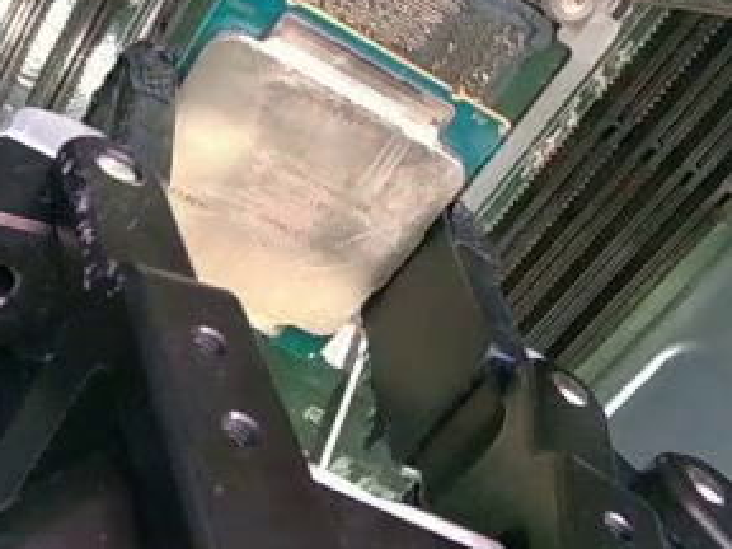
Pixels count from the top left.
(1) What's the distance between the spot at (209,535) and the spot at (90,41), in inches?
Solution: 5.0 in
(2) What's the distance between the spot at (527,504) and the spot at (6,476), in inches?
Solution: 2.0 in
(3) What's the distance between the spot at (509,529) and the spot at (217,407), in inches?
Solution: 1.5 in
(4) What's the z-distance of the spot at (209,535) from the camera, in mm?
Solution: 67 mm
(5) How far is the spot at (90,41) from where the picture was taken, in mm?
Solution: 173 mm
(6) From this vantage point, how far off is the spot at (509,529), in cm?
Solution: 10.3 cm
